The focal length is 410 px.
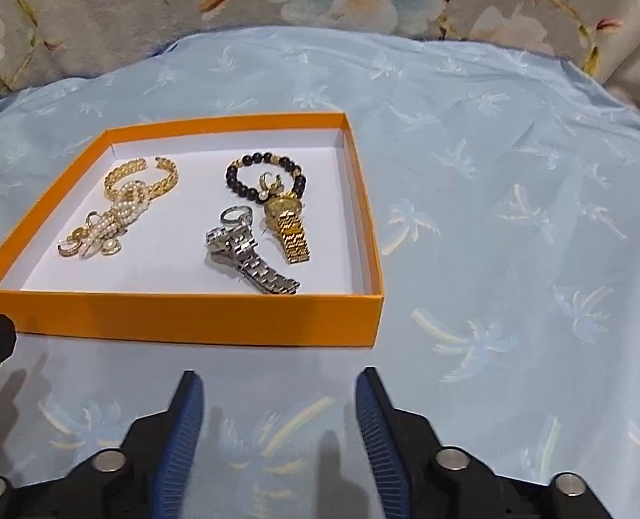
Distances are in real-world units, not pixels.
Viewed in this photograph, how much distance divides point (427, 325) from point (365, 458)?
7.4cm

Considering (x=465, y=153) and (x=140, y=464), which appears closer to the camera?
(x=140, y=464)

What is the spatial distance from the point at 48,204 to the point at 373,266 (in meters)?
0.216

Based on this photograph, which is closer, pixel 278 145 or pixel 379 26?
pixel 278 145

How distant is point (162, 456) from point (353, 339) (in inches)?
4.31

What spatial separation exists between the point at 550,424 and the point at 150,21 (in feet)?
2.006

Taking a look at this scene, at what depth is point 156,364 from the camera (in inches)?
6.64

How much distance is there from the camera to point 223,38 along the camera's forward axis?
461 mm

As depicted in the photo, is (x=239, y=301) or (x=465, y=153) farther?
(x=465, y=153)

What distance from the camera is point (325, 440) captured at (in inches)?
5.67

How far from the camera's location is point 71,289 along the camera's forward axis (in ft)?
0.672

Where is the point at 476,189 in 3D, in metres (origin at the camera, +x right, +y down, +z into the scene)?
(0.115, -0.052, 0.284)

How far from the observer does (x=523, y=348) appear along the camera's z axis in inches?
6.94

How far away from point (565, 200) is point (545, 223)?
51 millimetres

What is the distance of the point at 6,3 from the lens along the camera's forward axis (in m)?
0.388

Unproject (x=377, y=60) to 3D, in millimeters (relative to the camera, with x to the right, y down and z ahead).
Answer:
(69, -225, 427)

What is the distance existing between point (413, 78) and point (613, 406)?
370 millimetres

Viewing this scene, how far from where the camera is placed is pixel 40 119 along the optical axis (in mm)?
404

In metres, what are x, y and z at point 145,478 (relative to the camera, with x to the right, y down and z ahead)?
(-0.034, 0.044, 0.068)

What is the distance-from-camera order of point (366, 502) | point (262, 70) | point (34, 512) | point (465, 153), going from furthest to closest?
point (262, 70)
point (465, 153)
point (366, 502)
point (34, 512)

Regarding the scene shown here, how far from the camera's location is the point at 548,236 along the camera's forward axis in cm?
23.9

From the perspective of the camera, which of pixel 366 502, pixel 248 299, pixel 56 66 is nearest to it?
pixel 366 502

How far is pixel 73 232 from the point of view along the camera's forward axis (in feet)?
0.787
